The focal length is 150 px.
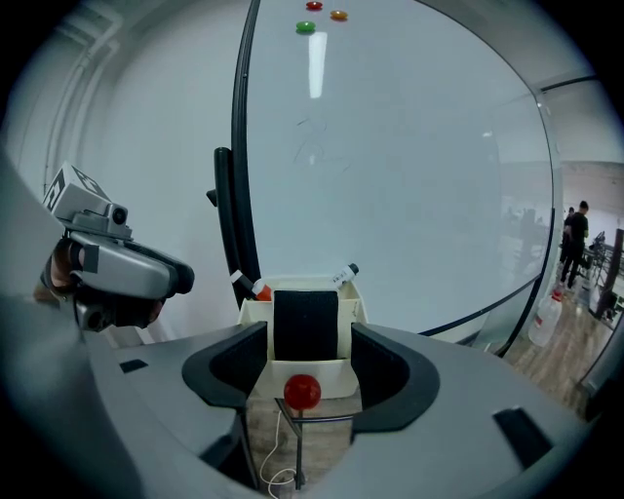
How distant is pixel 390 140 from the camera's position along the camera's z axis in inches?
5.63

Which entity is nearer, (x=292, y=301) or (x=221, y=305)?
(x=292, y=301)

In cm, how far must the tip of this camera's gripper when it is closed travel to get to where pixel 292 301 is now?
1.6

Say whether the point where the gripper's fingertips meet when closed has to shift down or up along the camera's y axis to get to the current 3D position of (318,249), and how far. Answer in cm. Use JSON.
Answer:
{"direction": "up", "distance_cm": 5.4}

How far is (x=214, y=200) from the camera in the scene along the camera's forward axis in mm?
158

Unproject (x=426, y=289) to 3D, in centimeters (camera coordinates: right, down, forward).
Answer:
(18.8, 6.4, 19.9)

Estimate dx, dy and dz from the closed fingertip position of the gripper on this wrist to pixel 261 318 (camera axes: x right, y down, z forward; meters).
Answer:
(-0.044, 0.017, 0.034)

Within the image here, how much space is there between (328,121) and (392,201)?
12.4cm

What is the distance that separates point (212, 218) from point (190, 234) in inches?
1.86

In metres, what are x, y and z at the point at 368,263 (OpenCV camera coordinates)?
(0.075, 0.017, 0.185)

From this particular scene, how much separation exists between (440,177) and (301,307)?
242 millimetres

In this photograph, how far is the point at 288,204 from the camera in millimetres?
165

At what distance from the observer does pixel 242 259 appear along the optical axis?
0.175m

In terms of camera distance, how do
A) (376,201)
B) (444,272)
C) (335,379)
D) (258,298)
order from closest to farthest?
1. (335,379)
2. (258,298)
3. (376,201)
4. (444,272)

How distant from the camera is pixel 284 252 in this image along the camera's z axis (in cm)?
18.1

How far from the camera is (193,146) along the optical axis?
5.70 inches

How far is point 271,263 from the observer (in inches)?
7.25

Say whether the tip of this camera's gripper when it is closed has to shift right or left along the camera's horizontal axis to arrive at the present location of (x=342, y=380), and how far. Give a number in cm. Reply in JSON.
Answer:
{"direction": "right", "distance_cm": 3.4}

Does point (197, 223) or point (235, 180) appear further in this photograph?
point (197, 223)

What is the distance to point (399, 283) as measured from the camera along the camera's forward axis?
19.4cm

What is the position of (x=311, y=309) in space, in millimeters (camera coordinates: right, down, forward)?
(0, 46, 110)

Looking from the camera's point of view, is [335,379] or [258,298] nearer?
[335,379]

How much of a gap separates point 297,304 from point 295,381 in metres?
0.065

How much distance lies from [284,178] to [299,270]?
0.371ft

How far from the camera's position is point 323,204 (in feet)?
0.541

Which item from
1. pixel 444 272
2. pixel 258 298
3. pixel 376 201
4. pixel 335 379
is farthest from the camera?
pixel 444 272

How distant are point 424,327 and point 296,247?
0.940ft
